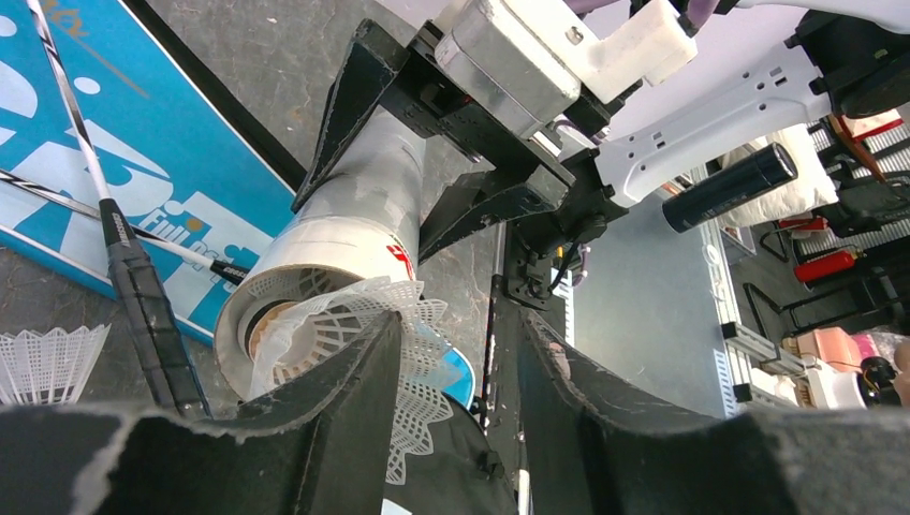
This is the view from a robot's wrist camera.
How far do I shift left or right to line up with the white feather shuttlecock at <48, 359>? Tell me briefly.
Looks like 22.8 cm to the left.
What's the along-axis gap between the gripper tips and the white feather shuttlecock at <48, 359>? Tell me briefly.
4.0 cm from the fingertips.
